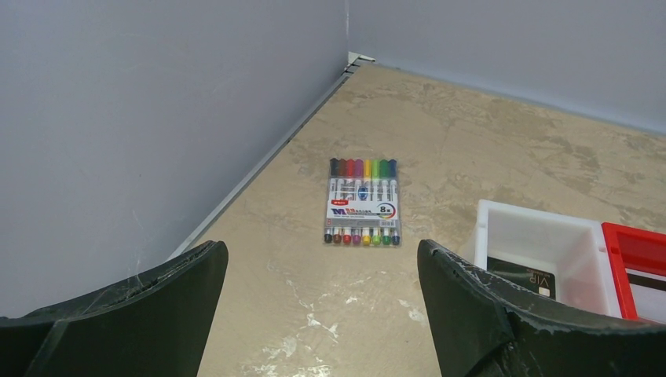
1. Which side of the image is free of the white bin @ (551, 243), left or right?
left
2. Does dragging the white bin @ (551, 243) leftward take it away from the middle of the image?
no
